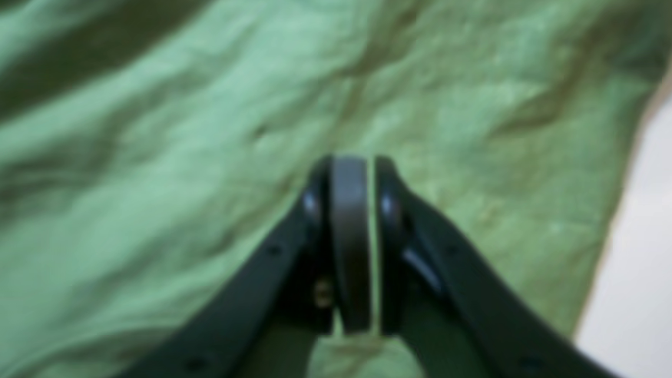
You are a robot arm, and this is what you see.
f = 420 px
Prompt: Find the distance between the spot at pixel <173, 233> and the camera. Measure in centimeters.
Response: About 16.7 cm

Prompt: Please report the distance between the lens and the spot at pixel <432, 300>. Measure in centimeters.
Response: About 7.8 cm

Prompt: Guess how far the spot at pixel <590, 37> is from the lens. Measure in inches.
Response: About 6.8 in

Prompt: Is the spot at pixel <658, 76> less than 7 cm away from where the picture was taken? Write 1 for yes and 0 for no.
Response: 0

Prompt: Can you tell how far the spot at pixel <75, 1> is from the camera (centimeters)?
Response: About 17.7 cm

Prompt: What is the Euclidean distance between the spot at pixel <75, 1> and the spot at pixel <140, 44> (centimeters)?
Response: About 2.6 cm

